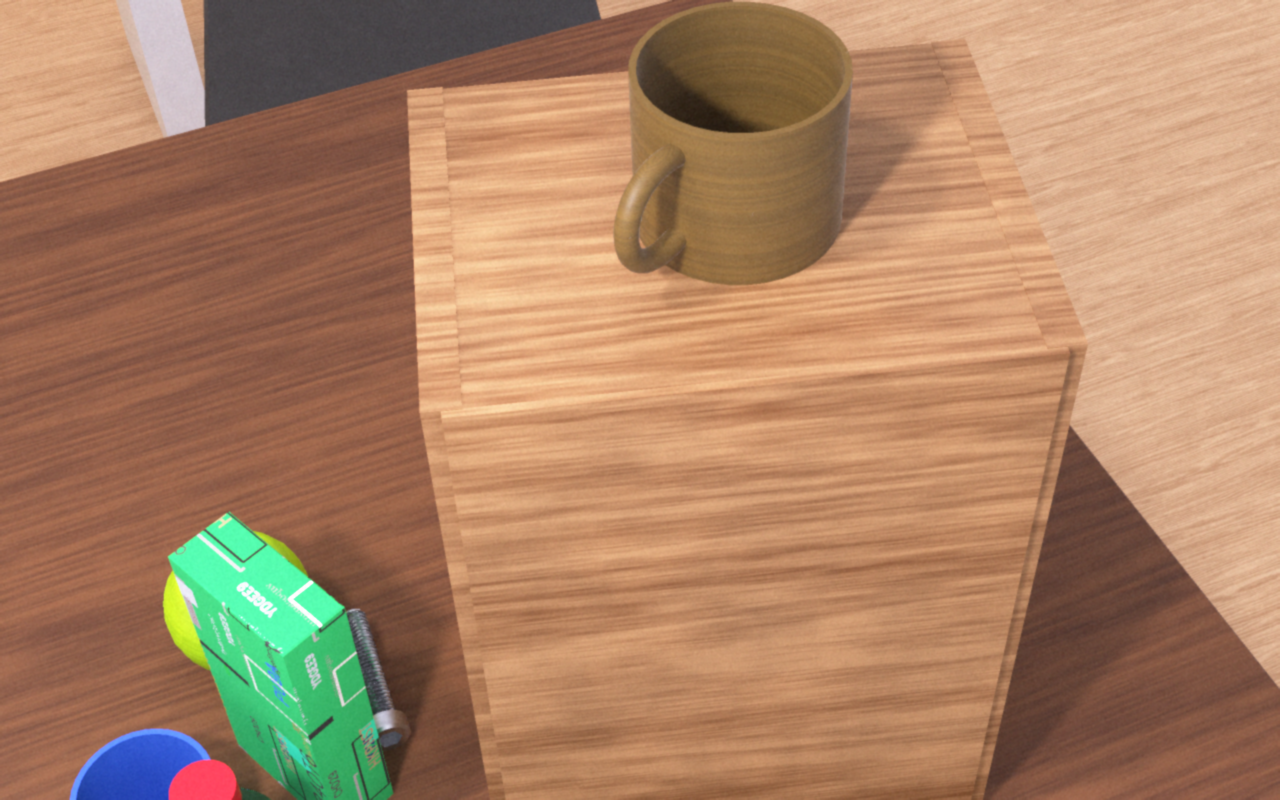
Not the pixel distance, the real one: how far is pixel (618, 296) from the box at (282, 665)?
Answer:
approx. 10.3 inches
Not the pixel distance, the real one: how far is the mug at (735, 179) from the bolt at (377, 685)?
Answer:
approx. 17.6 inches
Not the pixel distance, the real one: how far is pixel (1262, 255) from pixel (594, 169)?
Answer:
approx. 69.9 inches
